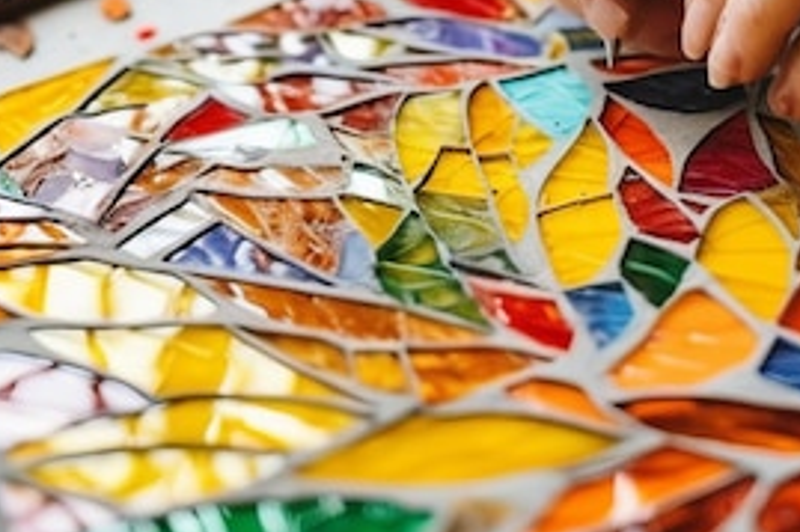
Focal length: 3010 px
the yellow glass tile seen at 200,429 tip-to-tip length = 7.3 cm
